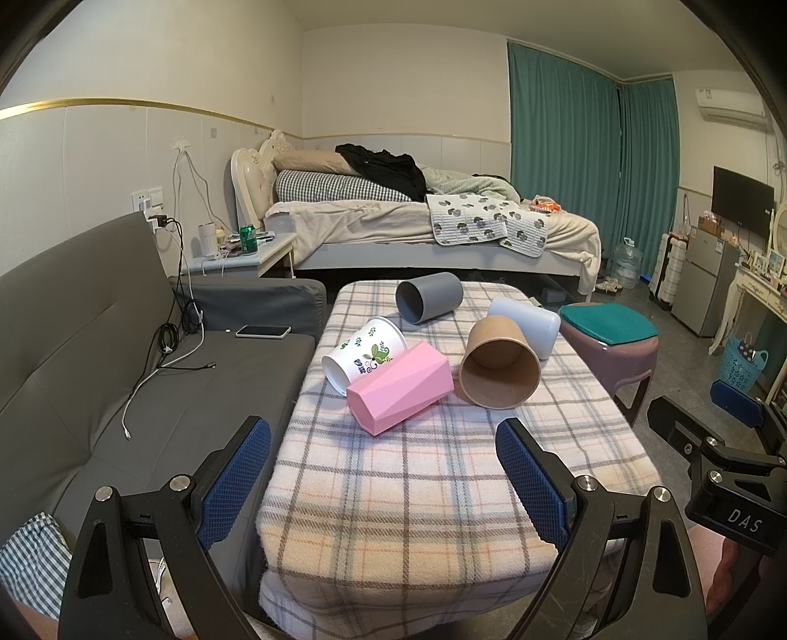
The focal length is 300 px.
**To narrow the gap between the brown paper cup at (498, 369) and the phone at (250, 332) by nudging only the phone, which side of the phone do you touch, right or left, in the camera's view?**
Left

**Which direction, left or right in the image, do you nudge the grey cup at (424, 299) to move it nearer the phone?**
Left

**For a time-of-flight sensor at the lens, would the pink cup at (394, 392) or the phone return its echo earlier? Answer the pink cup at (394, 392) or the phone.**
The pink cup

